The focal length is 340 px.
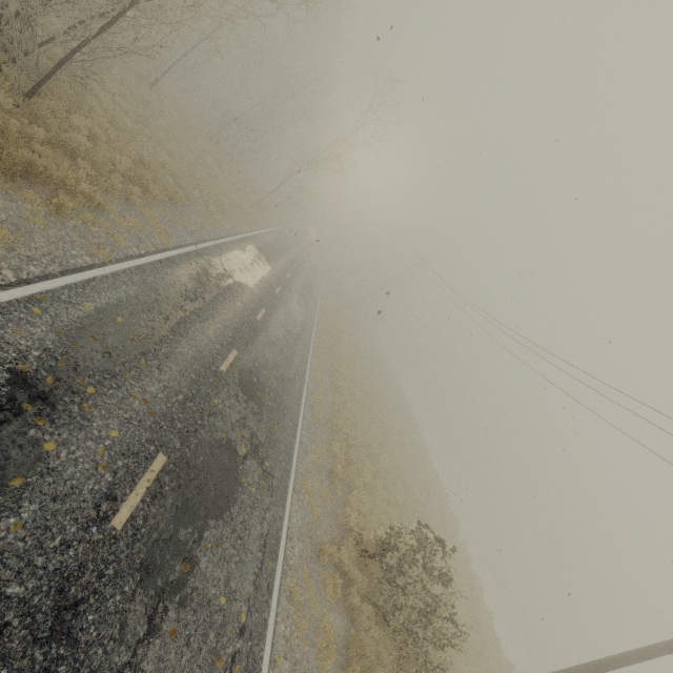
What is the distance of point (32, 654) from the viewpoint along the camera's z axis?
11.3 ft

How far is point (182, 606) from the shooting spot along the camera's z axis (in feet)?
16.4

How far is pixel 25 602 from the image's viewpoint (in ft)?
11.8

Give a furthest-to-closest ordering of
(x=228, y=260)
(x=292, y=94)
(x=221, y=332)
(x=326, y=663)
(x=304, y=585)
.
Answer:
(x=292, y=94), (x=228, y=260), (x=221, y=332), (x=304, y=585), (x=326, y=663)

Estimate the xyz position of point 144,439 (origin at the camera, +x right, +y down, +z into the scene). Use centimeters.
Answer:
(-344, 184, 604)

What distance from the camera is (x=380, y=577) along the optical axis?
35.0ft

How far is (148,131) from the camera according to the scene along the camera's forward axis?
50.6 ft

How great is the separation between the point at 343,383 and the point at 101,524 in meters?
15.6

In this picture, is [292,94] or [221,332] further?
[292,94]

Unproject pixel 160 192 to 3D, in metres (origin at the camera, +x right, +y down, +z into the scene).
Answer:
(-6.44, -5.25, 12.30)

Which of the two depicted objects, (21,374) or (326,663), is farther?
(326,663)

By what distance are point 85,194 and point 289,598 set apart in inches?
431

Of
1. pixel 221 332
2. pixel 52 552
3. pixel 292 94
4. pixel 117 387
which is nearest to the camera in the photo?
pixel 52 552

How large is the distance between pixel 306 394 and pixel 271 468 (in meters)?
5.79

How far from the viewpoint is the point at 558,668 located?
3481 cm

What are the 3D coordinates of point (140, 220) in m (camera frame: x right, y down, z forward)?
(-6.32, -3.74, 10.84)

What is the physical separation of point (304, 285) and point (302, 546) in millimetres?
21065

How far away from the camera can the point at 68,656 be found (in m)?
3.66

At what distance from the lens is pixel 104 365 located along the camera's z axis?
245 inches

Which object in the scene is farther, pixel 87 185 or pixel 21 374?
pixel 87 185

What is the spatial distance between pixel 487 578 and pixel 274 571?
30.0 meters

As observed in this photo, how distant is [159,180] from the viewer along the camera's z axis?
13.3 meters

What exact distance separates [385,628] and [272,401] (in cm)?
724
